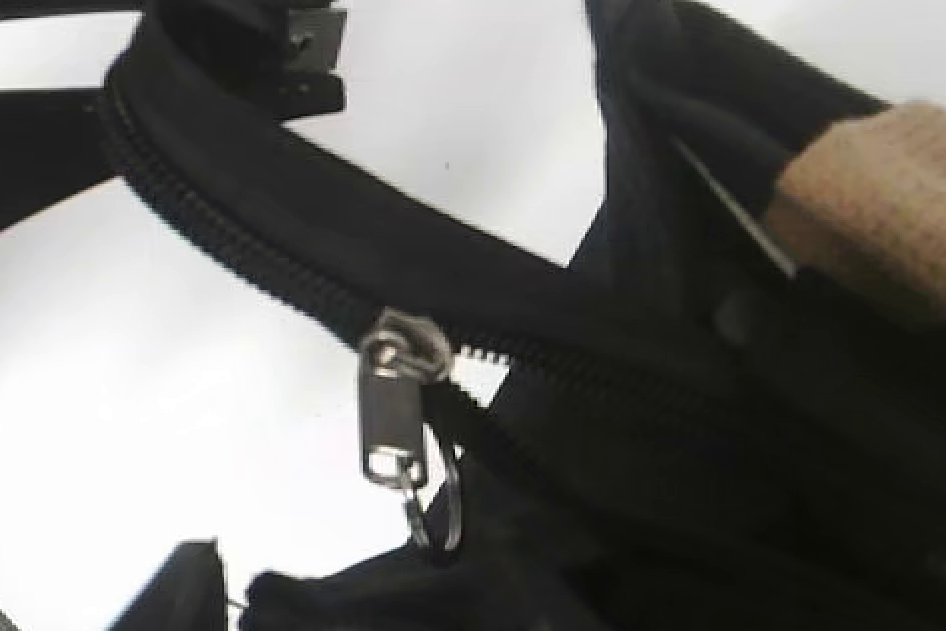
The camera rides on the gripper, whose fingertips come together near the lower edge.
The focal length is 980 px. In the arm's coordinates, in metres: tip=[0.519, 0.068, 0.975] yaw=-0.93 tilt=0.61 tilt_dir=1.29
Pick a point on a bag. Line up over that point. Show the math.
Bag: pixel (697, 568)
Where the gripper would land: (385, 603)
Offset right in the image: about 0.040 m
Offset up in the image: about 0.005 m
Image right, in the arm's axes = (cos(yaw), sin(yaw)) = (cos(-0.93), sin(-0.93)) = (0.598, -0.802)
Image up, in the arm's axes = (-sin(yaw), cos(yaw)) = (0.802, 0.598)
Move = offset right * image right + offset up * image up = 0.040 * (0.598, -0.802) + 0.005 * (0.802, 0.598) = (0.028, -0.029) m
Target = tip + move = (0.519, 0.068) + (0.028, -0.029) = (0.547, 0.039) m
Distance to move = sqrt(0.028^2 + (-0.029)^2) = 0.040 m
Already lined up (within 0.02 m)? 0.040 >= 0.02, so no
